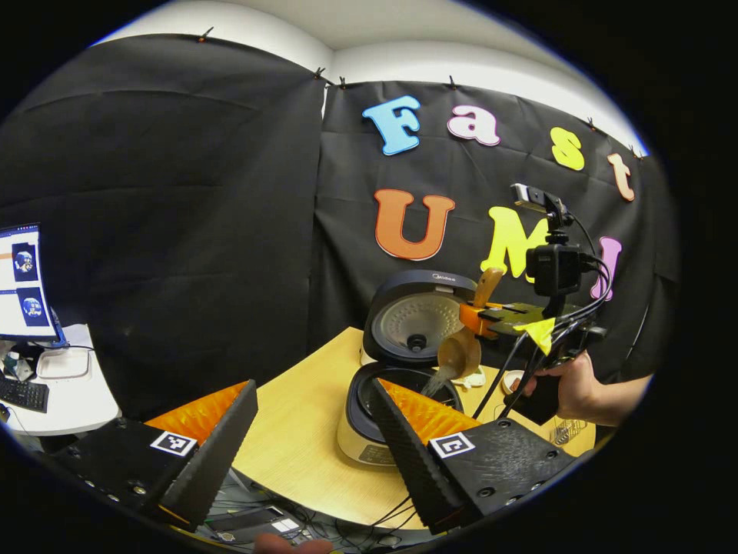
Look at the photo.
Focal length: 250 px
[INFO] the dark grey round lid at (417,319) camera depth: 44 centimeters.
[INFO] the light wooden tabletop at (301,431) distance from viewpoint: 39 centimeters.
[INFO] the spot at pixel (356,352) z-depth: 75 centimeters.
[INFO] camera range to the spot at pixel (226,366): 81 centimeters.
[INFO] camera range to the spot at pixel (296,428): 39 centimeters.
[INFO] the spot at pixel (224,115) camera distance: 55 centimeters.
[INFO] the spot at pixel (263,265) range from camera: 85 centimeters.
